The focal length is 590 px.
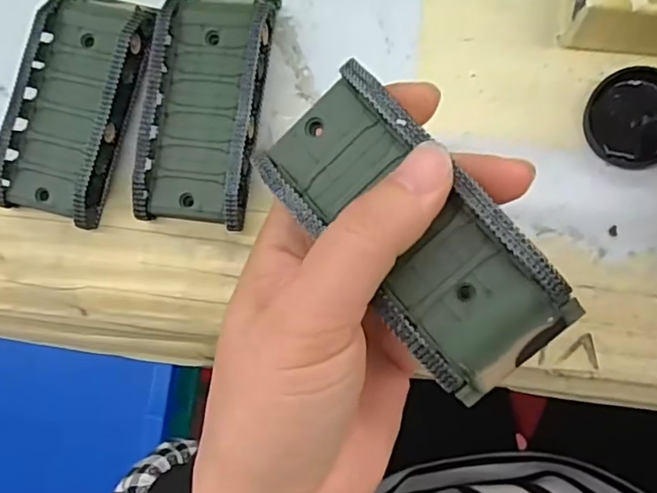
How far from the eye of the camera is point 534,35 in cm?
24.0

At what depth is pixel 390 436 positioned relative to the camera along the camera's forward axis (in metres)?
0.193

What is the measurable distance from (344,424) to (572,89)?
0.159m

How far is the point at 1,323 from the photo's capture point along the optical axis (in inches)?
10.34

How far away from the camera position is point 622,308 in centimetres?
22.4

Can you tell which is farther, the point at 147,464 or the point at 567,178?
the point at 567,178

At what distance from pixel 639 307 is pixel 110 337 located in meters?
0.213

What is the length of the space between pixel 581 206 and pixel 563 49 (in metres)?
0.061

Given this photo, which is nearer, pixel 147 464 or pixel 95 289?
pixel 147 464

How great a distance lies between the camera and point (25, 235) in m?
0.251

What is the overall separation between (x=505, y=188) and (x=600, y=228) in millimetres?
82

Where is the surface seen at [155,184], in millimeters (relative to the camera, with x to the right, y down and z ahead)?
(-69, -24, 238)

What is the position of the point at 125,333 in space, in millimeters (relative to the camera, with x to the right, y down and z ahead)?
(-87, 37, 250)

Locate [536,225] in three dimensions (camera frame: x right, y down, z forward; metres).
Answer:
(0.080, -0.007, 0.232)

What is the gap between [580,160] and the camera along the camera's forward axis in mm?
233

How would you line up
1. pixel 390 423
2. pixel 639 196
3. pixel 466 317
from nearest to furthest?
pixel 466 317, pixel 390 423, pixel 639 196

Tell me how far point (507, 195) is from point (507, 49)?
0.322 ft

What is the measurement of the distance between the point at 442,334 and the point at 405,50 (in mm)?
132

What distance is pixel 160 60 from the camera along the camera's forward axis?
0.783 feet

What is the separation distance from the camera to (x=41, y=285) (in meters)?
0.252

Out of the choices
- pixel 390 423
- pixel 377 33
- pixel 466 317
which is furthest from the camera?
pixel 377 33

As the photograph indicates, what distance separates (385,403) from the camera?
0.194 m

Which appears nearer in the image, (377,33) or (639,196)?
(639,196)
